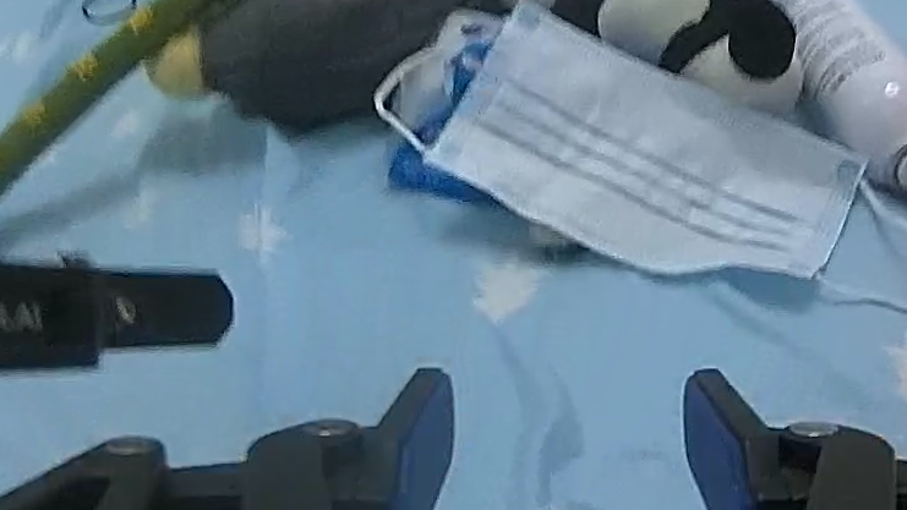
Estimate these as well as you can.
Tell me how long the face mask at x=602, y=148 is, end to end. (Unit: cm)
17.3 cm.

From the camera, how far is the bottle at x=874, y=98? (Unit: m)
0.388 m.

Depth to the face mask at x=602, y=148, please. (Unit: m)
0.394 m.

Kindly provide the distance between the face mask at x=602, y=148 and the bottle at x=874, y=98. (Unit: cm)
12.3 cm.

